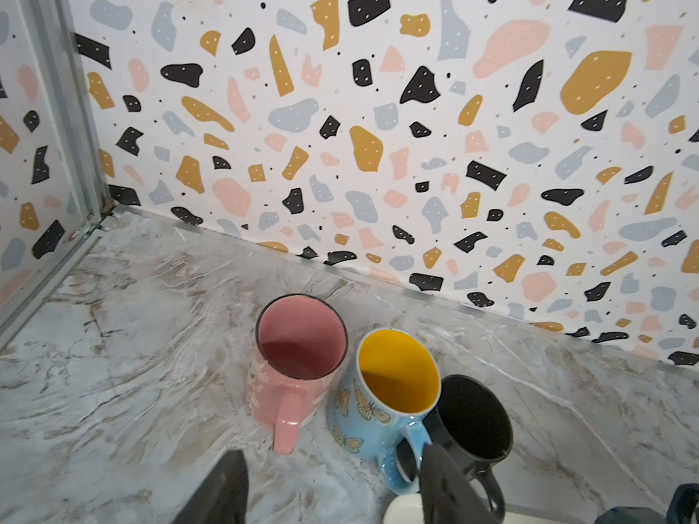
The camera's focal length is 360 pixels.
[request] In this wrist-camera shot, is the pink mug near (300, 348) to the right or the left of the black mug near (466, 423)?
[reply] left
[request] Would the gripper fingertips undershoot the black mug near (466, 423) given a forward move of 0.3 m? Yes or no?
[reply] No.
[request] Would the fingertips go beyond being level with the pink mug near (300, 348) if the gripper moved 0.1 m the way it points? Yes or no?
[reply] No.
